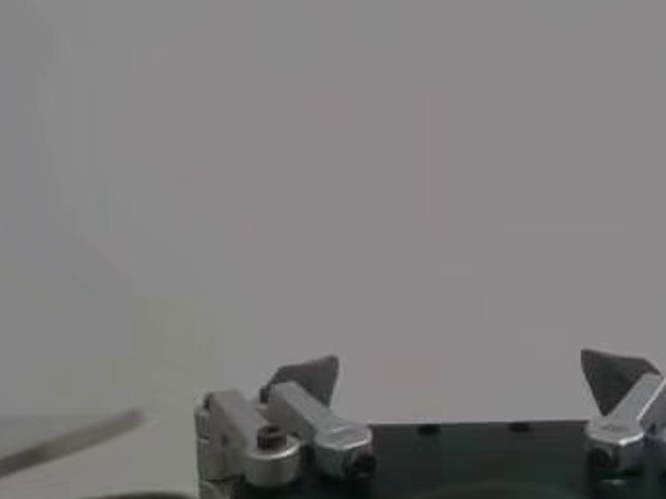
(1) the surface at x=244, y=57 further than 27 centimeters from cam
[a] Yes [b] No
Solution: [a] Yes
